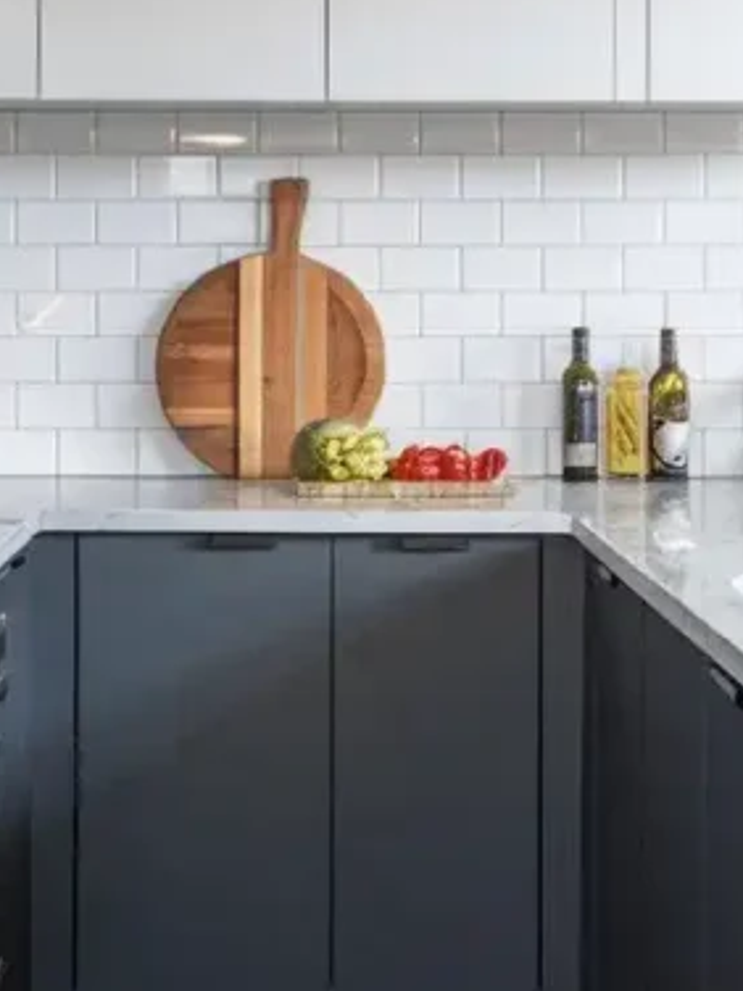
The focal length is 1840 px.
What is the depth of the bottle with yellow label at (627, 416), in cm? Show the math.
Edge pixels: (625, 366), (624, 480)
True span ≈ 21.4 cm
Span in pixels = √((625 − 624)² + (480 − 366)²) = 114 px
Depth = focal length × true span ÷ span in pixels = 1840 × 21.4 ÷ 114 = 345.4 cm
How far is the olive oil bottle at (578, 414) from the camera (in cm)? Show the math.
Edge pixels: (581, 326), (580, 483)
True span ≈ 29.4 cm
Span in pixels = √((581 − 580)² + (483 − 326)²) = 157 px
Depth = focal length × true span ÷ span in pixels = 1840 × 29.4 ÷ 157 = 344.6 cm
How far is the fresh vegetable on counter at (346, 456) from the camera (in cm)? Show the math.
Edge pixels: (291, 453), (390, 453)
True span ≈ 17.1 cm
Span in pixels = 390 − 291 = 99 px
Depth = focal length × true span ÷ span in pixels = 1840 × 17.1 ÷ 99 = 317.8 cm
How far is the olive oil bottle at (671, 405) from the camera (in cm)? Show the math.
Edge pixels: (668, 327), (668, 482)
True span ≈ 29.0 cm
Span in pixels = 482 − 327 = 155 px
Depth = focal length × true span ÷ span in pixels = 1840 × 29.0 ÷ 155 = 344.3 cm
